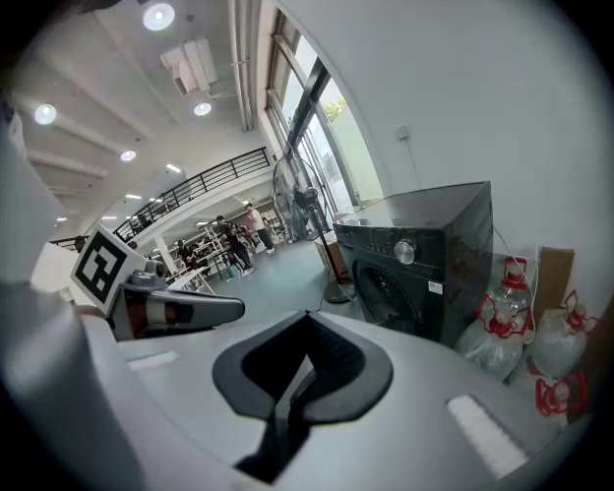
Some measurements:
In this picture, how far from the camera is the washing machine at <414, 257>? Measure in meters. Round it. Reply in plain English.
The washing machine at <414, 257> sits 0.32m from the camera.
I wonder if the spot at pixel <419, 230> is further away from the camera than the spot at pixel <302, 153>. (yes/no)
no
How much distance separates the camera from the spot at pixel <333, 103>? Measure in meters. Round it. Reply in plain English.
The photo places the spot at pixel <333, 103> at a depth of 1.46m.
